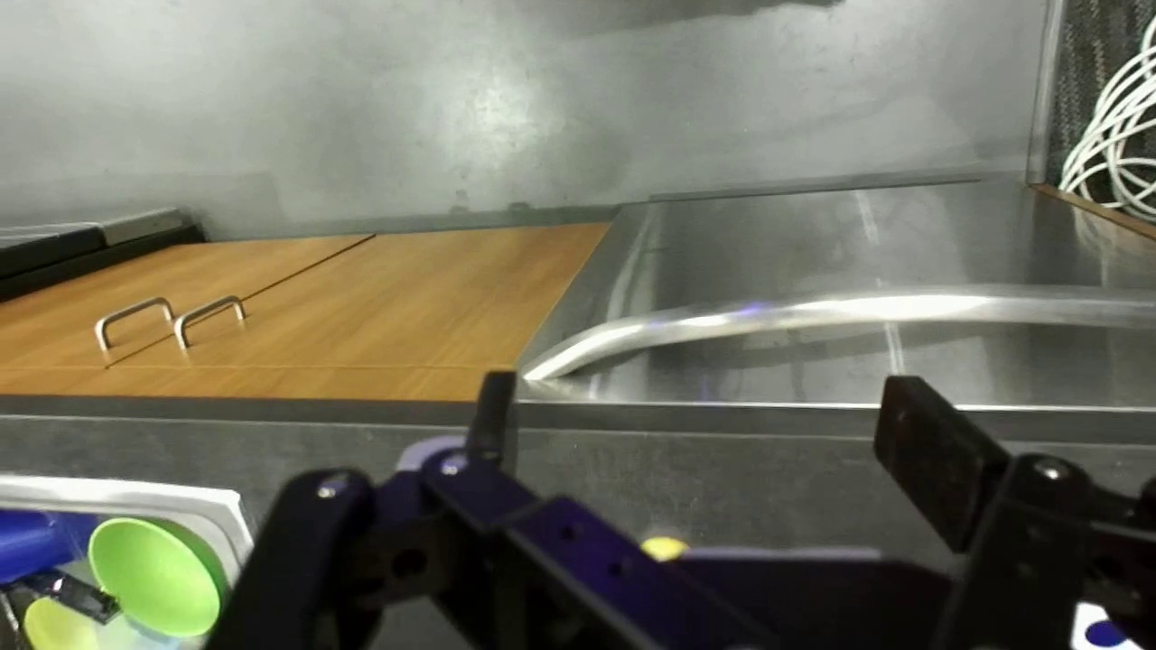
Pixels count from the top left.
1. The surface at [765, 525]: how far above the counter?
It's 0.0 inches up.
